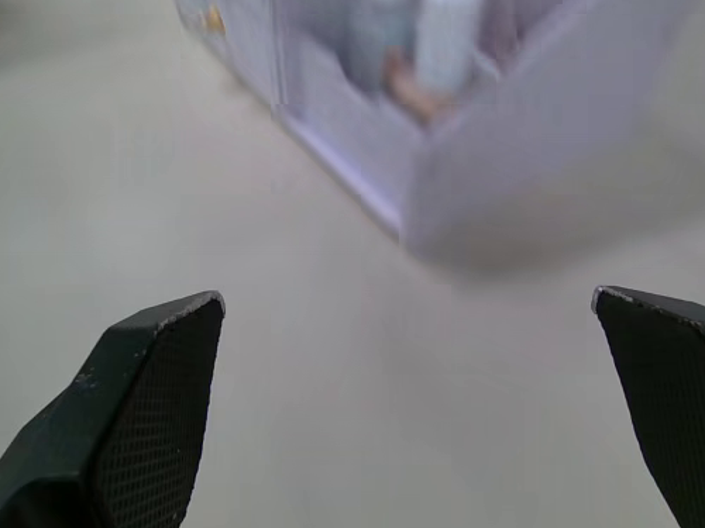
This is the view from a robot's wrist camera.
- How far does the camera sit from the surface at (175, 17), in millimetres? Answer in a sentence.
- I'd say 407 millimeters.
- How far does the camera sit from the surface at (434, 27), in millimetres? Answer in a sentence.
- I'd say 223 millimeters.
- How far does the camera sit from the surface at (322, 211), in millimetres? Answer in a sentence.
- I'd say 297 millimeters.
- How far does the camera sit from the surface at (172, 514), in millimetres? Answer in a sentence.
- I'd say 75 millimeters.
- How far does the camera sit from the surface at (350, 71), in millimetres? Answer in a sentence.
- I'd say 308 millimeters.
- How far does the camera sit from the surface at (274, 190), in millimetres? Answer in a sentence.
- I'd say 304 millimeters.
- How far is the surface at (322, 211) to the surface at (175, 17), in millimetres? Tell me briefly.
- Roughly 222 millimeters.
